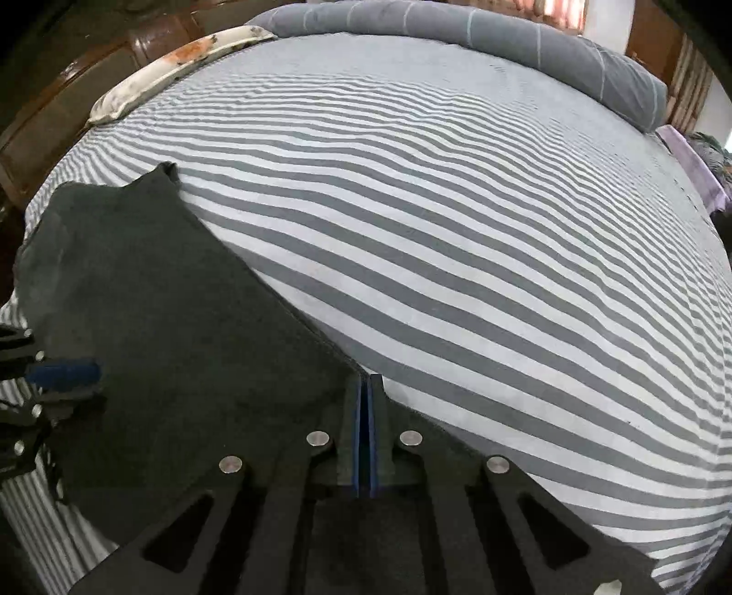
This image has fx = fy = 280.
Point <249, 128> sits 0.234 meters from the camera.
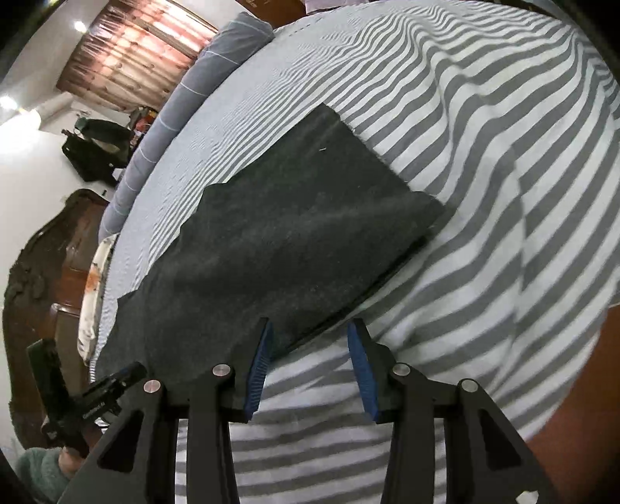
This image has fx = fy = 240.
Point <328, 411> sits 0.102 meters from the camera.
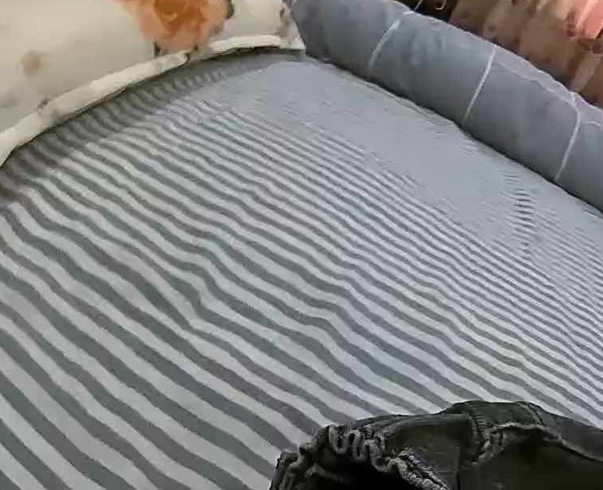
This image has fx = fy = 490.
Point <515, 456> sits 0.114 meters from the camera.
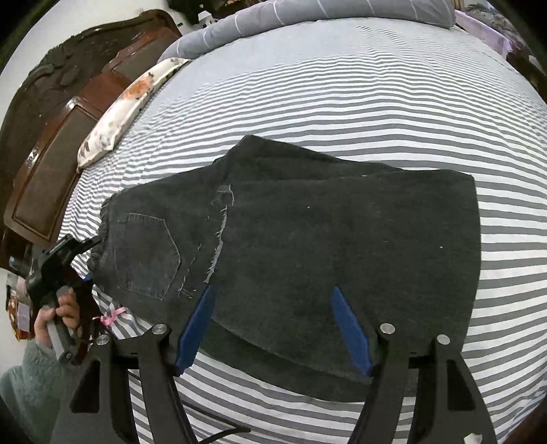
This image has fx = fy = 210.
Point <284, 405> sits 0.140 meters from the camera.
